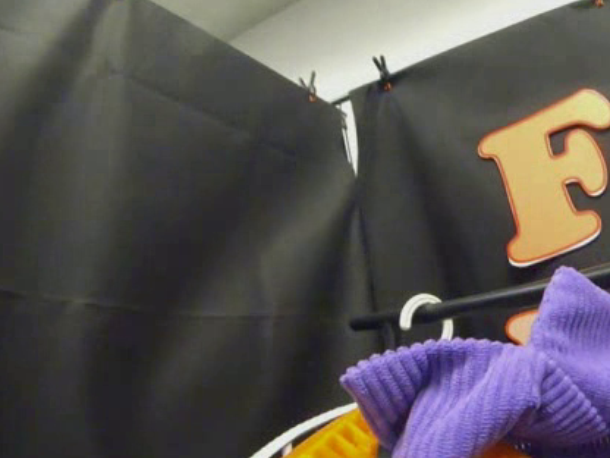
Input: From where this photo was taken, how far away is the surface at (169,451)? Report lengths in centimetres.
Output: Roughly 52.2 centimetres
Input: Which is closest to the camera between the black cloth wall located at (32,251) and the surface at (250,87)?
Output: The black cloth wall located at (32,251)
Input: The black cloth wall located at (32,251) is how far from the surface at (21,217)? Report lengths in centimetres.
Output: Roughly 4.8 centimetres
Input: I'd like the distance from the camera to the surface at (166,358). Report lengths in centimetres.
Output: Roughly 58.1 centimetres
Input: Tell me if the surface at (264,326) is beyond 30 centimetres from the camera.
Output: Yep
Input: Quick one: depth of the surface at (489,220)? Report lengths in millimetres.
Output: Roughly 782 millimetres
